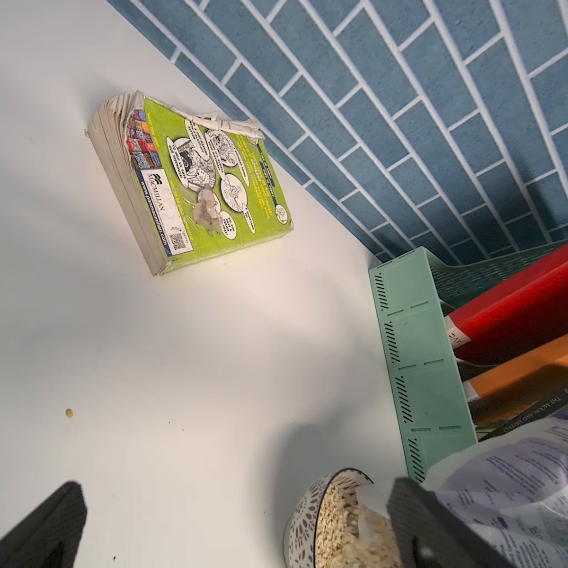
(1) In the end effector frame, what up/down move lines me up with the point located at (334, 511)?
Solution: down 0.162 m
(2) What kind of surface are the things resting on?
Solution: A plain white tabletop or counter
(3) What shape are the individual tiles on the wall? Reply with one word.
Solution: Rectangular
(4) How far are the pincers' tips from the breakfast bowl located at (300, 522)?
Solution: 0.191 m
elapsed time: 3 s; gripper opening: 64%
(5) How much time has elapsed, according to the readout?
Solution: The elapsed time is 3 seconds.
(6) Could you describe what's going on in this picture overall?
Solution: A worn paperback with a green cover lies on a plain white surface beside a wall of blue tiles. To the right, a pale green plastic basket holds books or folders, with a printed plastic bag in front of it. A patterned bowl of dry, flaky food sits near the bottom edge, between two dark, blurry gripper fingers.
